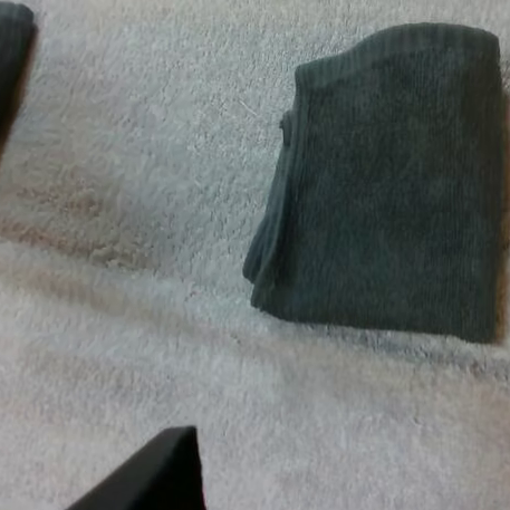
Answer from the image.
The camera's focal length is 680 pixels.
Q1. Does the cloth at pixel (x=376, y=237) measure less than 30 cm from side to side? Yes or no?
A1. Yes

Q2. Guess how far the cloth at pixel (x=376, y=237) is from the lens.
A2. Roughly 34.0 cm

